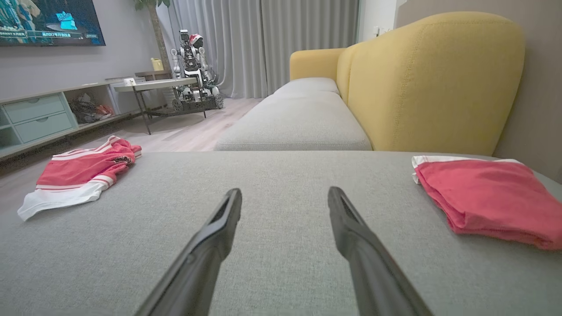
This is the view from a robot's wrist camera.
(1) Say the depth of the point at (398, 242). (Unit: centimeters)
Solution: ~26.1 cm.
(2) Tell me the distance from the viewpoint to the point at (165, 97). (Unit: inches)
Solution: ~129.5 in.
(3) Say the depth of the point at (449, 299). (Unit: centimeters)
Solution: ~20.3 cm.
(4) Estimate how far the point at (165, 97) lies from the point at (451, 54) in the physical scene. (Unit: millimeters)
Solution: ~3596 mm.
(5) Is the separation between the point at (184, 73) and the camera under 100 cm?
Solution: No.
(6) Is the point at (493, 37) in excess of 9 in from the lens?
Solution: Yes.
